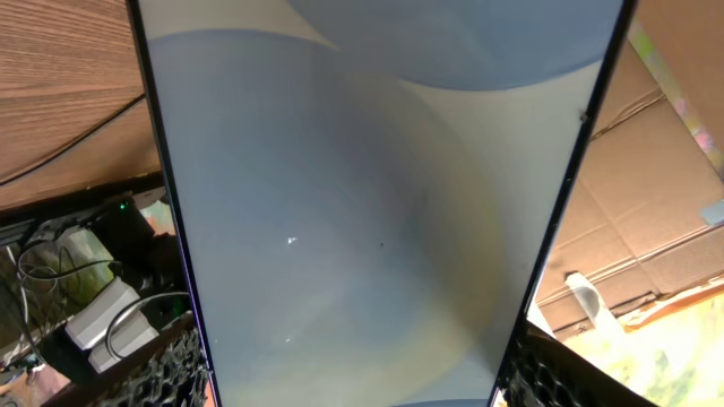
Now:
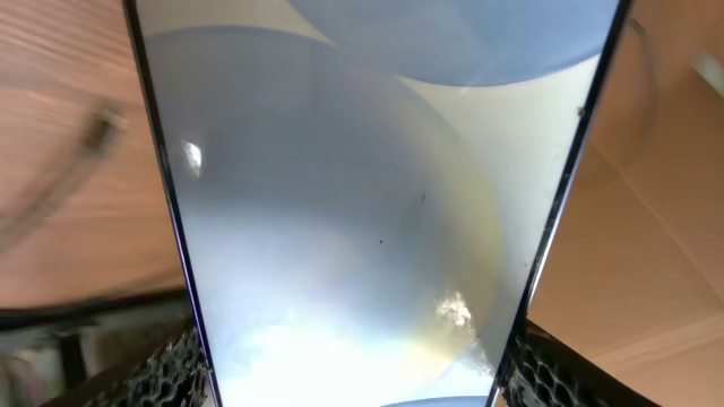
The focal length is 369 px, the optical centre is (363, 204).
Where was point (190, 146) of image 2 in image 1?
moved
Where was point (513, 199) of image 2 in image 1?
moved
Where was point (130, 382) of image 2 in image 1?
on the gripper
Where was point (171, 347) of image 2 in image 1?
on the gripper
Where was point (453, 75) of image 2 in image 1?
moved
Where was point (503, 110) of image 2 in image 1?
moved
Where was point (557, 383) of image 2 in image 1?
on the gripper
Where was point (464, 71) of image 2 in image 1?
moved
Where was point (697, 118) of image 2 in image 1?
out of view
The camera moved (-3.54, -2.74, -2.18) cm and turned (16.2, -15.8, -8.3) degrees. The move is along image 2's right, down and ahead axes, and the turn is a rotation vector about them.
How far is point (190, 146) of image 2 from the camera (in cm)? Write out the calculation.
Same point in image 1: it moved, so can't triangulate
Estimated depth ≈ 6.5 cm
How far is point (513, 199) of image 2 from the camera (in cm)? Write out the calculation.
Same point in image 1: it moved, so can't triangulate
Estimated depth ≈ 7.0 cm
